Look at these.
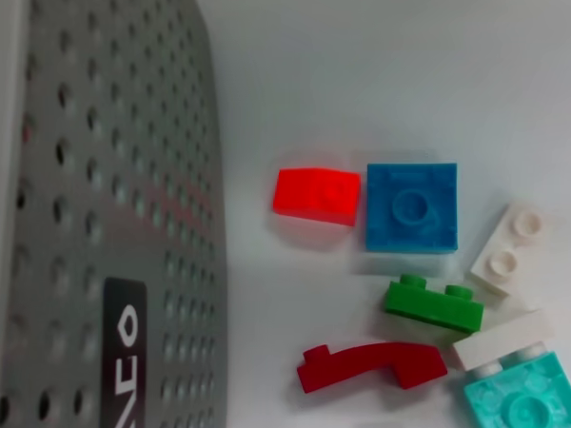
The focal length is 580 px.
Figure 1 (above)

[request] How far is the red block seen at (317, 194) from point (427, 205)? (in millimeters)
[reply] 40 mm.
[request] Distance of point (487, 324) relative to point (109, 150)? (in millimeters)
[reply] 148 mm.
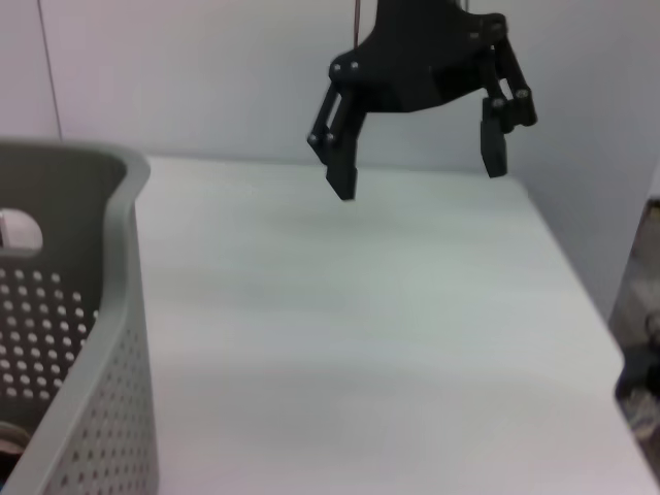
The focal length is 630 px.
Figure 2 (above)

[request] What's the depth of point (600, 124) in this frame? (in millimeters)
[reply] 798 mm.
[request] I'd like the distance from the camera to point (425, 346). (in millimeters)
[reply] 485 mm.
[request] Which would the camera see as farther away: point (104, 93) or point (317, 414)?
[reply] Point (104, 93).
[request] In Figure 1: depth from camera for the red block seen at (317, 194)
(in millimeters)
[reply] 211 mm.
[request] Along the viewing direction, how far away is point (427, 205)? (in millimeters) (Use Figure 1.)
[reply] 211 mm.
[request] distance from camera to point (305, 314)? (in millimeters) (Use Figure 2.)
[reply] 520 mm.
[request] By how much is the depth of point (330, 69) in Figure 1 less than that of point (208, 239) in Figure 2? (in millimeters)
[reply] 392 mm.
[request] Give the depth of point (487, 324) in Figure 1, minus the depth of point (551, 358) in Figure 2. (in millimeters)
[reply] -273 mm.
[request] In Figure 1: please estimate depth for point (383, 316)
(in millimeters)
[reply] 213 mm.
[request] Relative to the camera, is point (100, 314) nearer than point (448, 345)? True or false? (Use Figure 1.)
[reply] True.
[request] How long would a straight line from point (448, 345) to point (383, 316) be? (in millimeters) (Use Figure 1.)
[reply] 24 mm.
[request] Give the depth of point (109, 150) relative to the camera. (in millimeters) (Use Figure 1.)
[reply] 117 mm.
